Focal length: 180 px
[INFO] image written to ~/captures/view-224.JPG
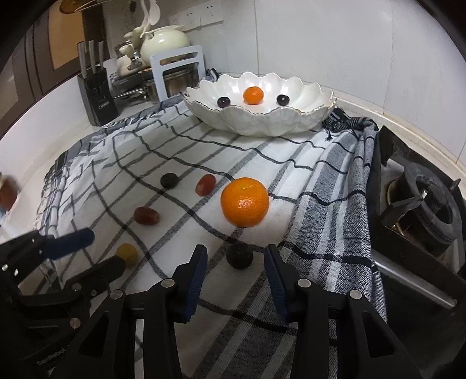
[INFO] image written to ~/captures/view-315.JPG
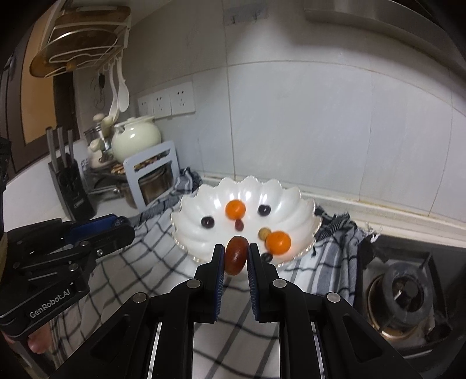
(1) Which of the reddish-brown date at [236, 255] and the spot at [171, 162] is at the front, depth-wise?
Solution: the reddish-brown date at [236, 255]
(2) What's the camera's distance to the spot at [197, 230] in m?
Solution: 0.368 m
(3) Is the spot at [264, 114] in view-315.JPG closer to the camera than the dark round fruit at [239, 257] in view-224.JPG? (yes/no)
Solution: no
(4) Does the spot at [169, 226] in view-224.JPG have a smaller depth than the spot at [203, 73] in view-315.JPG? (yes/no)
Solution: yes
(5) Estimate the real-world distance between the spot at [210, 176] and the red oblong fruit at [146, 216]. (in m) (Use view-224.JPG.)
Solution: 0.083 m
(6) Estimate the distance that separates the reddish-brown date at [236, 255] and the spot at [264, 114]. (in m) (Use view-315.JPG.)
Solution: 0.355 m
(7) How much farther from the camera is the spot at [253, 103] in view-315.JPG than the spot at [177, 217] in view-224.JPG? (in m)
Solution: 0.193 m
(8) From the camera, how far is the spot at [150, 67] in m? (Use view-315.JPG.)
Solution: 0.412 m
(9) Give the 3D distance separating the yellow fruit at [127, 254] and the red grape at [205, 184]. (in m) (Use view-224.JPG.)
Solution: 0.109 m
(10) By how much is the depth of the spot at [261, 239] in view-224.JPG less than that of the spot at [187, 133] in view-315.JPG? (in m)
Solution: 0.336 m
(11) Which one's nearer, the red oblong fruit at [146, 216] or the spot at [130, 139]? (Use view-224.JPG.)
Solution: the red oblong fruit at [146, 216]
